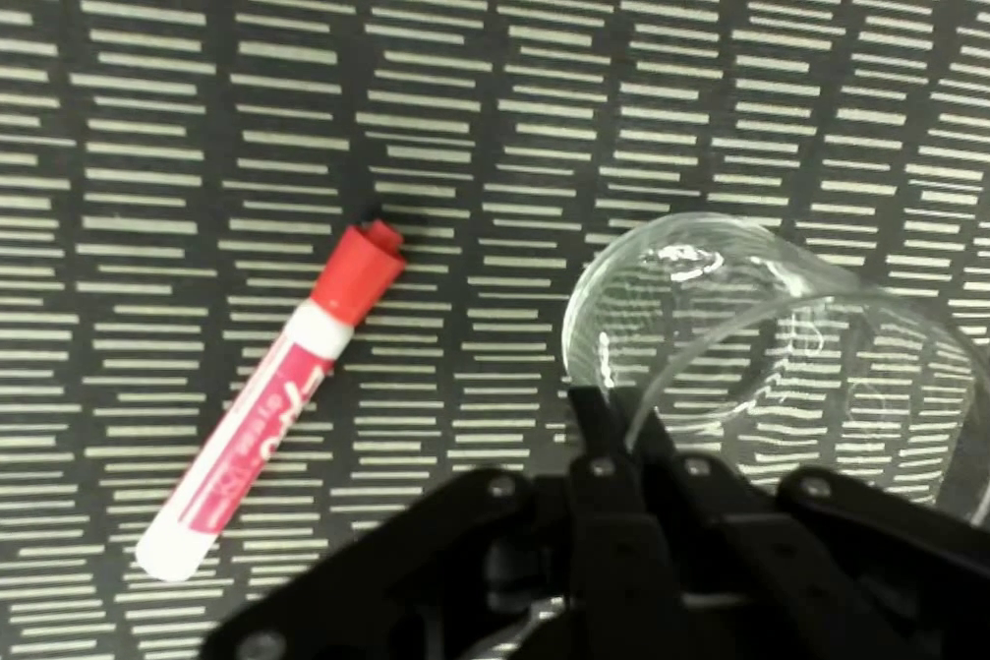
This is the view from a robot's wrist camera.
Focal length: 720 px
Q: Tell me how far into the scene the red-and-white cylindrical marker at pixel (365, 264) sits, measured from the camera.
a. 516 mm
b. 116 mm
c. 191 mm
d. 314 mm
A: c.
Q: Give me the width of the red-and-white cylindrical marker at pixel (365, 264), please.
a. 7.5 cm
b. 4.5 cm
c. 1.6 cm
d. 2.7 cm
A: c.
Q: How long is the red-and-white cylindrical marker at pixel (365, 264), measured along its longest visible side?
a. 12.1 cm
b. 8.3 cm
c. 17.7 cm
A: a.
